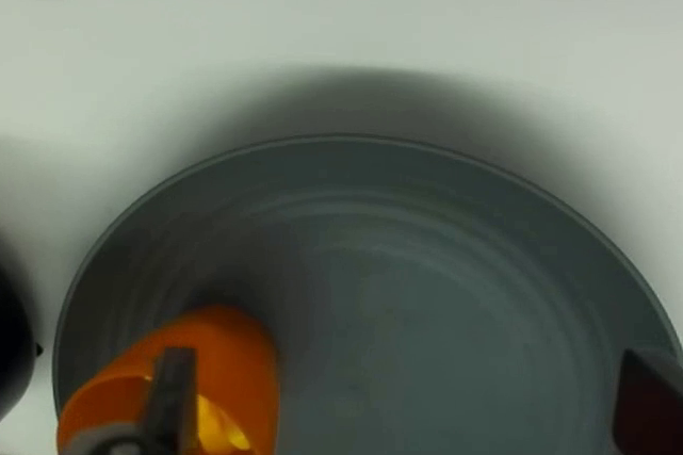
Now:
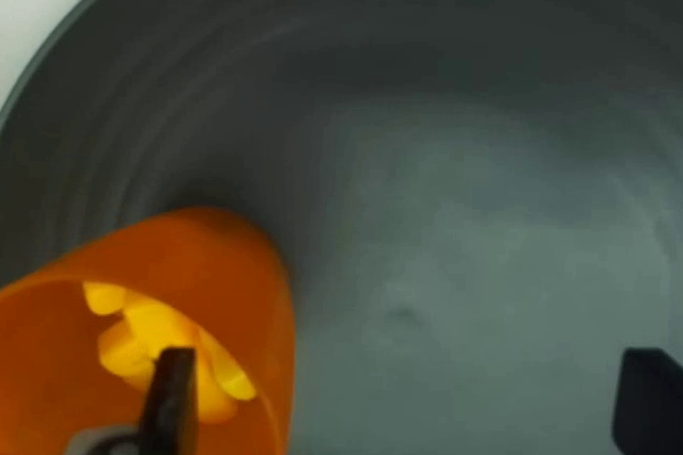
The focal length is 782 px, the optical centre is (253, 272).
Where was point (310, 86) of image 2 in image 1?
[300, 235]
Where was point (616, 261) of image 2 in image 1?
[499, 364]
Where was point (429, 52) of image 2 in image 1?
[380, 223]
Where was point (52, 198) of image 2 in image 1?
[119, 296]
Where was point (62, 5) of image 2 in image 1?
[134, 165]
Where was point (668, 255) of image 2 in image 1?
[533, 363]
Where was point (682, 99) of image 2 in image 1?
[540, 270]
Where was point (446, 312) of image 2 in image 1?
[385, 387]
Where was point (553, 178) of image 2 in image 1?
[458, 308]
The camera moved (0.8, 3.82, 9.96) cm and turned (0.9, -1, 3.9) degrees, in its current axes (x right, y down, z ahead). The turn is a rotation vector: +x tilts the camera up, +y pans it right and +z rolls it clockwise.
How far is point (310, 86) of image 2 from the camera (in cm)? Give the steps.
Match in image 1: (300, 235)
Lens distortion: small
Without the rotation = (300, 235) rotated by (-0.9, 1, -3.9) degrees = (311, 244)
Disparity in y = 244 - 86 = 158 px
Pixels from centre = 244 - 272 = -28 px
Depth = (focal length · move down - pixels from centre · move ahead) / disparity = (782 · 3.82 - (-28) · 9.96) / 158 = (2987.24 - (-278.88)) / 158 = 3266.12 / 158 = 20.7 cm
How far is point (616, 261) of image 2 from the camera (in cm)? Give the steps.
Match in image 1: (499, 364)
Lens distortion: small
Without the rotation = (499, 364) rotated by (-0.9, 1, -3.9) degrees = (521, 359)
Disparity in y = 359 - 261 = 98 px
Pixels from centre = 359 - 272 = 87 px
Depth = (focal length · move down - pixels from centre · move ahead) / disparity = (782 · 3.82 - 87 · 9.96) / 98 = (2987.24 - 866.52) / 98 = 2120.72 / 98 = 21.6 cm
